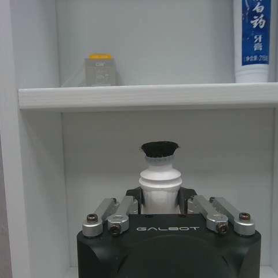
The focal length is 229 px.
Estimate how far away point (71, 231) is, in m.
0.291
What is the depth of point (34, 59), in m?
0.218
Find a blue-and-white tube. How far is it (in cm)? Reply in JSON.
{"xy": [252, 40], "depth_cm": 23.1}
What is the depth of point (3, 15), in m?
0.181
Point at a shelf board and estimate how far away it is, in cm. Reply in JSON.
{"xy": [170, 96], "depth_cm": 19.2}
